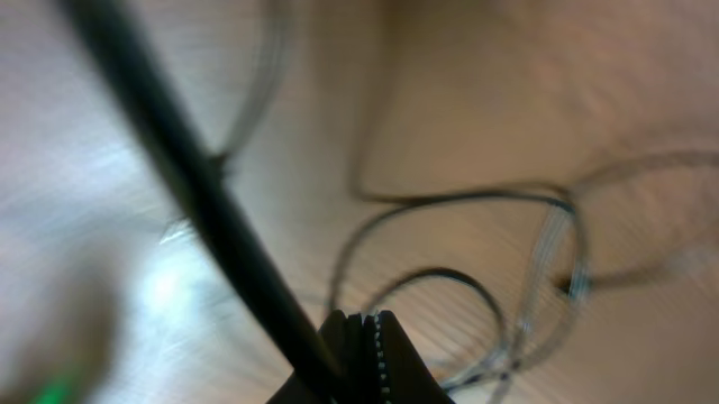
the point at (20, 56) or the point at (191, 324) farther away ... The point at (191, 324)
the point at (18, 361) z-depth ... 20.1 cm
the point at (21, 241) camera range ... 17.3 cm
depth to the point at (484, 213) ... 23.6 cm
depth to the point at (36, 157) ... 16.0 cm
